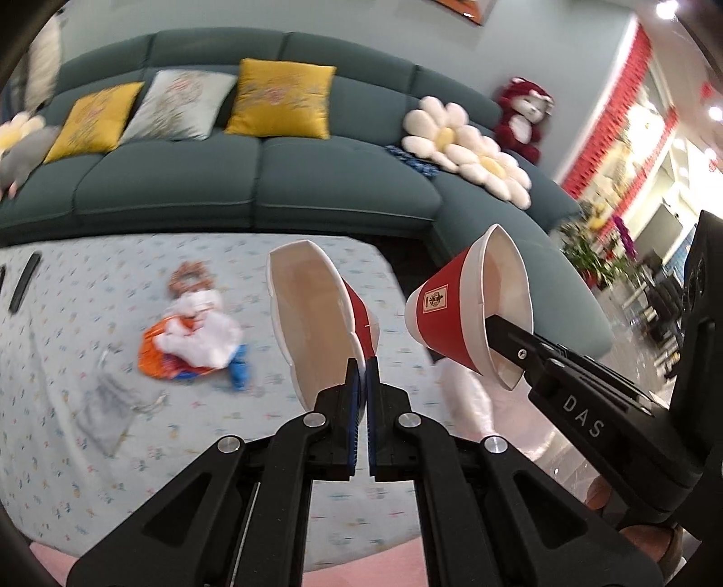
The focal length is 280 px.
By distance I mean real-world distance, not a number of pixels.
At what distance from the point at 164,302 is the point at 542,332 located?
2.852 feet

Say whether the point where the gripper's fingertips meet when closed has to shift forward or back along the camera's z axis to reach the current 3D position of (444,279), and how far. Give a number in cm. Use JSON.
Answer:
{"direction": "forward", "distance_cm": 2.6}

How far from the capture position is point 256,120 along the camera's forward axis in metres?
0.912

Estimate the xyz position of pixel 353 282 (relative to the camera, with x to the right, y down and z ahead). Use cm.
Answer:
(-1.6, -2.0, 50.1)

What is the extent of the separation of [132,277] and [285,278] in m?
0.418

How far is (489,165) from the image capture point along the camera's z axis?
127.7 centimetres

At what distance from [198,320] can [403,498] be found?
0.352 metres

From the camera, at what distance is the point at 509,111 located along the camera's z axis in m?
1.386

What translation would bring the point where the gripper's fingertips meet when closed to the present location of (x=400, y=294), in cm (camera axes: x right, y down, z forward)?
(7.2, -3.4, 39.0)

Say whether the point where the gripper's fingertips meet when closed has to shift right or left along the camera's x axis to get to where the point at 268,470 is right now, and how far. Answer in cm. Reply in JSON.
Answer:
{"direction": "left", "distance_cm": 2.3}

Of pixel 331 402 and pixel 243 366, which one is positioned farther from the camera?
pixel 243 366

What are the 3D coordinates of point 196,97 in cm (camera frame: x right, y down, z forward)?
(-65.3, -77.0, 74.4)

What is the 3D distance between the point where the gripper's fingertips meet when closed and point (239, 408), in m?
0.250

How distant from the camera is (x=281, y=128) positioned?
0.960 metres

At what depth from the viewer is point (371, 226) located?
3.321 ft

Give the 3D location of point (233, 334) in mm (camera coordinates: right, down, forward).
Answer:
(-159, 51, 317)

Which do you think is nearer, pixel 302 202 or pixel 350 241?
pixel 350 241

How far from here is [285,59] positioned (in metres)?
0.943

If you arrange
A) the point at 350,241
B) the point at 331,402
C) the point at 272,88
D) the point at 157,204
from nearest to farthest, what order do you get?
the point at 331,402 → the point at 350,241 → the point at 157,204 → the point at 272,88

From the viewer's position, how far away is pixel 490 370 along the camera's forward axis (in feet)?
0.449

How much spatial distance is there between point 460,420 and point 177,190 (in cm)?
93.2

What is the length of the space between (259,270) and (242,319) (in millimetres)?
104

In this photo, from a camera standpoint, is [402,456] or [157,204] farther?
[157,204]

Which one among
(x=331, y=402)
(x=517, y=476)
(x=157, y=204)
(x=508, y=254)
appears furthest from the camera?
(x=157, y=204)

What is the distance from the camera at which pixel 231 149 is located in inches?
32.08

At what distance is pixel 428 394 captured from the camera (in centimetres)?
39.2

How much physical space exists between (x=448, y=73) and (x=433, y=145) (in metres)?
0.609
